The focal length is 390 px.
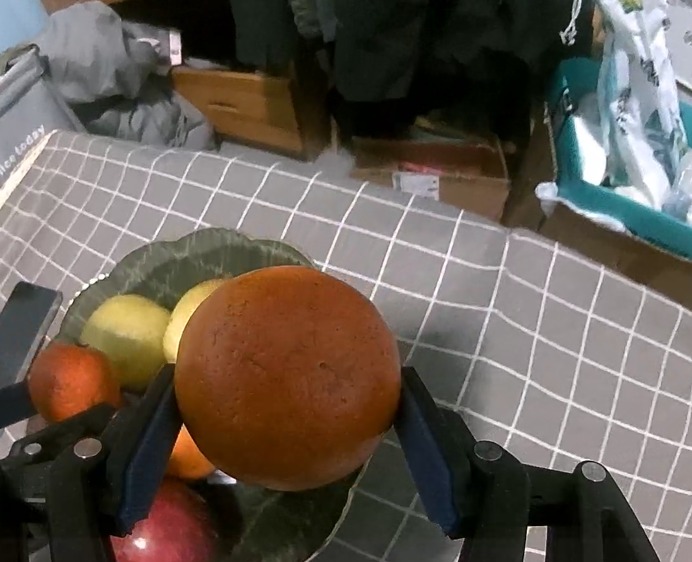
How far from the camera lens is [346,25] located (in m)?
0.378

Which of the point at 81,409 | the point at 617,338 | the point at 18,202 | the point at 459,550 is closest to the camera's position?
the point at 81,409

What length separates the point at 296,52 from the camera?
48.9 cm

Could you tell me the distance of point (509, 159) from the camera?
2.072ft

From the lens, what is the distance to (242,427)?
3.34 inches

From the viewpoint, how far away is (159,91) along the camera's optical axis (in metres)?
0.730

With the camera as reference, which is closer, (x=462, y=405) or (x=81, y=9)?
(x=462, y=405)

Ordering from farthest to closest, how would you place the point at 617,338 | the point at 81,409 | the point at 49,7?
the point at 49,7
the point at 617,338
the point at 81,409

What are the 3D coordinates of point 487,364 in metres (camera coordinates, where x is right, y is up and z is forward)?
(0.087, -0.050, 0.222)

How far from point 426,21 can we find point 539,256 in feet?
1.143

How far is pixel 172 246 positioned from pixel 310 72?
56.6cm

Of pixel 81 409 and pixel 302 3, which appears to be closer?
pixel 81 409

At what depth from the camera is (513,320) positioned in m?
0.237

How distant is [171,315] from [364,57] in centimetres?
36.6

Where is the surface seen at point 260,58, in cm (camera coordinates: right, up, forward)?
(-11.4, 32.5, 49.3)

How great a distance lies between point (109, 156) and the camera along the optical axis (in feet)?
1.153

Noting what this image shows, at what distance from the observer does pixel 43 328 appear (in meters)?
0.277

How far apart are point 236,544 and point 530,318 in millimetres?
234

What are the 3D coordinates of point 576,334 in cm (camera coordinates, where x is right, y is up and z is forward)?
(16.4, -3.7, 23.7)

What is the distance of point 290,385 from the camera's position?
0.283 ft

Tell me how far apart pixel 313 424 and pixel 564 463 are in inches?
8.17

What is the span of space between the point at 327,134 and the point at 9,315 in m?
0.717

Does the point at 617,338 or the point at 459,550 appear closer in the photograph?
the point at 459,550
